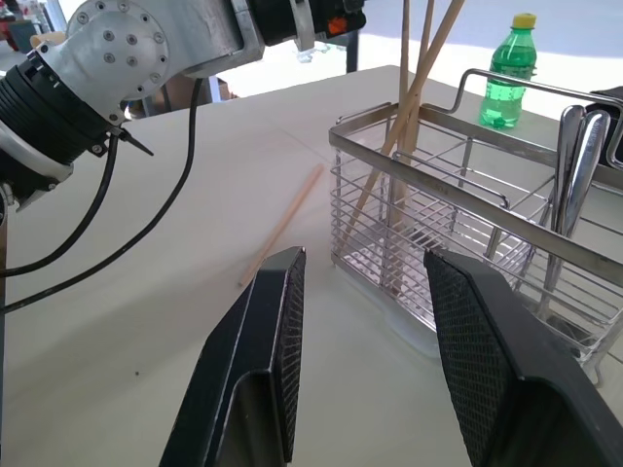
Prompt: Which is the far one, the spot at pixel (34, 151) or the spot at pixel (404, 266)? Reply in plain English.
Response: Given the spot at pixel (34, 151) and the spot at pixel (404, 266), the farther one from the lens is the spot at pixel (404, 266).

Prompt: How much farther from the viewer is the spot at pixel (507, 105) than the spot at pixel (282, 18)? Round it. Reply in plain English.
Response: The distance from the camera to the spot at pixel (507, 105) minus the distance to the spot at pixel (282, 18) comes out to 41 cm.

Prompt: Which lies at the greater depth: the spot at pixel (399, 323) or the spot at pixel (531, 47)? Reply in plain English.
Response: Between the spot at pixel (399, 323) and the spot at pixel (531, 47), the one lying at greater depth is the spot at pixel (531, 47).

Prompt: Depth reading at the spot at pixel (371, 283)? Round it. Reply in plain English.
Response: The spot at pixel (371, 283) has a depth from the camera of 35 cm.

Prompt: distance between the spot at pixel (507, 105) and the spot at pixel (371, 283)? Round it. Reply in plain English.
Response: As the crow flies, the spot at pixel (507, 105) to the spot at pixel (371, 283) is 47 cm.

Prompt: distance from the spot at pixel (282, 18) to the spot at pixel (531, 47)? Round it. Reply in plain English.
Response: A string stretched from the spot at pixel (282, 18) to the spot at pixel (531, 47) would measure 56 cm.

